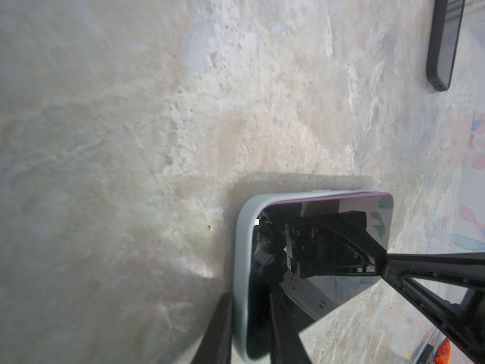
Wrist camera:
Prompt: After a 40 cm push forward along its pointing axis, is the end effector still shy of the phone near (448,11)?
Response: nope

Prompt: From the jaws, how far left or right is the phone near (448,11)?
Response: 22.9 cm to the right

Prompt: In camera terms, does the TCP go up or down to point at the phone near (448,11)?
Response: up

